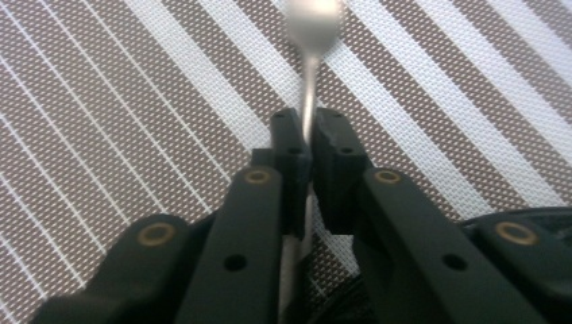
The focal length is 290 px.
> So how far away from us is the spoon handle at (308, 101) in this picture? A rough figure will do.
0.11 meters.
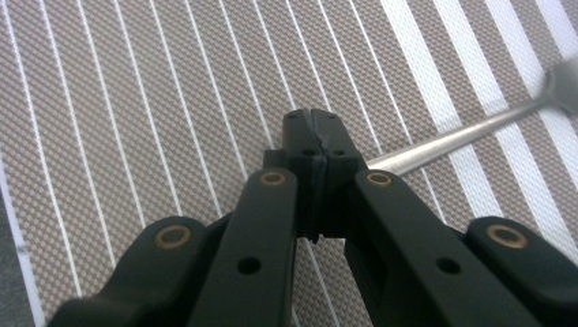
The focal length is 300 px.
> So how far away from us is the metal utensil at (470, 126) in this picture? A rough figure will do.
0.12 meters.
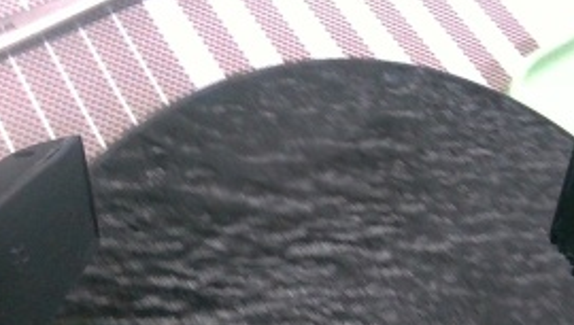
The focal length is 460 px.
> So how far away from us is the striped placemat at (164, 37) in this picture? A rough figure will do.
0.17 meters.
